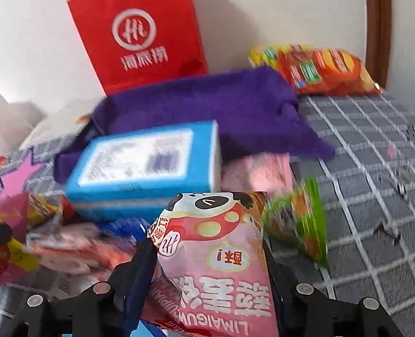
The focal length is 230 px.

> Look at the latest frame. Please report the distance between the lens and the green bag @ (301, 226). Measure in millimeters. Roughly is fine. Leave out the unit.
151
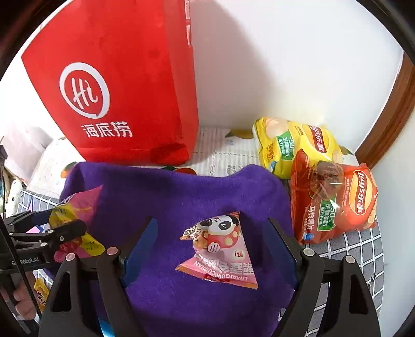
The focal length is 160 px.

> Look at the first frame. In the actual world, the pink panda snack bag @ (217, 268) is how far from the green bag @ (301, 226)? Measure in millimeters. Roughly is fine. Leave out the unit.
97
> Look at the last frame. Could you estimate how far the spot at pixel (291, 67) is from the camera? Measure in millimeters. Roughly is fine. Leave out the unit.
188
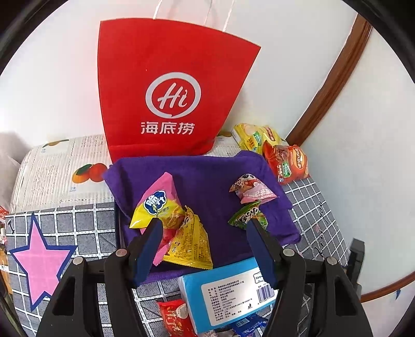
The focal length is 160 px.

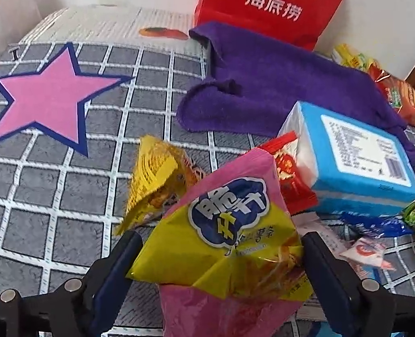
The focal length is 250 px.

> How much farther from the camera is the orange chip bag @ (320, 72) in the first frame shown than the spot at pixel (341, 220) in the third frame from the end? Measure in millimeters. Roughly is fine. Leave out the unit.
193
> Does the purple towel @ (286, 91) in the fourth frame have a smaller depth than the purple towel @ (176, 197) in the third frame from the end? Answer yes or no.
No
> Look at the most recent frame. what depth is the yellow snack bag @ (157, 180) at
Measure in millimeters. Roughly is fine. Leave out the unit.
133
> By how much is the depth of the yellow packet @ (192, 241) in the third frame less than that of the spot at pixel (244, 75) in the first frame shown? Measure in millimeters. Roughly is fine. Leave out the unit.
199
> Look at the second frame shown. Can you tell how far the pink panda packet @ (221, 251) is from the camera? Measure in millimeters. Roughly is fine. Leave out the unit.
130
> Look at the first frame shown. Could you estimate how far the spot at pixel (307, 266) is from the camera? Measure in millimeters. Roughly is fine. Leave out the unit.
162
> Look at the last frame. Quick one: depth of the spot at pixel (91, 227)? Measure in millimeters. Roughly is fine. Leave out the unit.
159
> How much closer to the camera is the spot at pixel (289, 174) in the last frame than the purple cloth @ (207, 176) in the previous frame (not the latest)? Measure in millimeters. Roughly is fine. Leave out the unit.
146
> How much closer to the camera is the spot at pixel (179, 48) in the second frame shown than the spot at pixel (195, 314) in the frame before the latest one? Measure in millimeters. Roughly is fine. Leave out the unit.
22
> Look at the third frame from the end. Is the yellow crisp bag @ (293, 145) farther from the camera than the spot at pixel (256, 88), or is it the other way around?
spot at pixel (256, 88)
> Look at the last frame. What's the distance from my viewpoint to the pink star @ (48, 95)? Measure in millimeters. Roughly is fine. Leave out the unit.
218
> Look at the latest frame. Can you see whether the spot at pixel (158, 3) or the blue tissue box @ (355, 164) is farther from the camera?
spot at pixel (158, 3)
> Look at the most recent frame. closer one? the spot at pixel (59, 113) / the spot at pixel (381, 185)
spot at pixel (381, 185)
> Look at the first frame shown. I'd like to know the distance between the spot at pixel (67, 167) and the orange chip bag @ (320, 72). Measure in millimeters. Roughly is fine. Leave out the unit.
436
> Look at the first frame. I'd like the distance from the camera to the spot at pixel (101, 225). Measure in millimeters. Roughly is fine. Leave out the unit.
226
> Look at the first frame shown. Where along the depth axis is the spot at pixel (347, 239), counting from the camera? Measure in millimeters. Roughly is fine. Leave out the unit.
170
